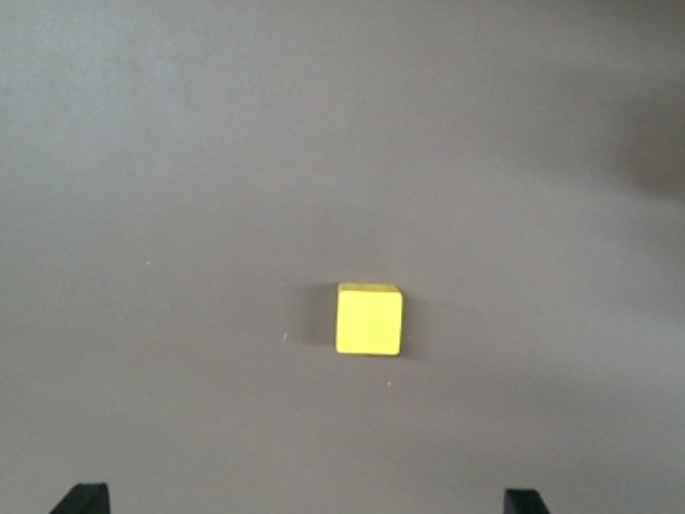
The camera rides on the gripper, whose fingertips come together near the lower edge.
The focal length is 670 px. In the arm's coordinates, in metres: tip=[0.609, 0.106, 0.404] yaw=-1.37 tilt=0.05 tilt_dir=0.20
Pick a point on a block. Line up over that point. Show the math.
Block: pixel (371, 307)
Going straight down, the gripper lands at: (339, 310)
Offset right in the picture ≈ 0.025 m
Offset up in the picture ≈ 0.002 m
Picture right, in the arm's axes = (cos(yaw), sin(yaw)) = (cos(-1.37), sin(-1.37)) = (0.199, -0.980)
Picture up, in the arm's axes = (-sin(yaw), cos(yaw)) = (0.980, 0.199)
Move = offset right · picture right + offset up · picture up = 0.025 · (0.199, -0.980) + 0.002 · (0.980, 0.199) = (0.007, -0.024) m
Target = tip + move = (0.609, 0.106) + (0.007, -0.024) = (0.616, 0.082) m
Length of the move = √(0.007² + (-0.024)²) = 0.025 m
Lined up before moving (within 0.02 m)? 0.025 ≥ 0.02, so no
